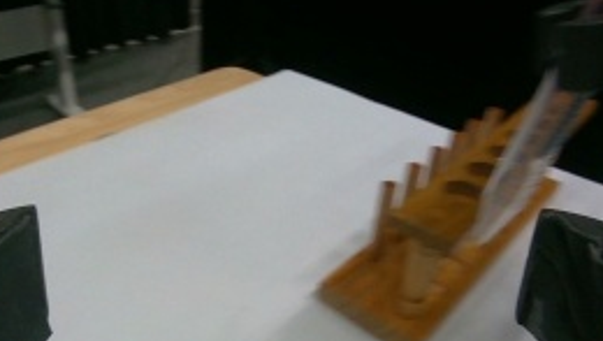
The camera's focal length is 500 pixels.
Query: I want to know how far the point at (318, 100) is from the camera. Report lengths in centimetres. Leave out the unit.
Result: 58.1
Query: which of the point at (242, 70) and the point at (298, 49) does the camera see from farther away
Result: point at (298, 49)
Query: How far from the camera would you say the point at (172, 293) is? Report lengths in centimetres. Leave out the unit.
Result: 30.5
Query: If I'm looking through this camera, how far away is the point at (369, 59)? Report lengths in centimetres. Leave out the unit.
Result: 118.3
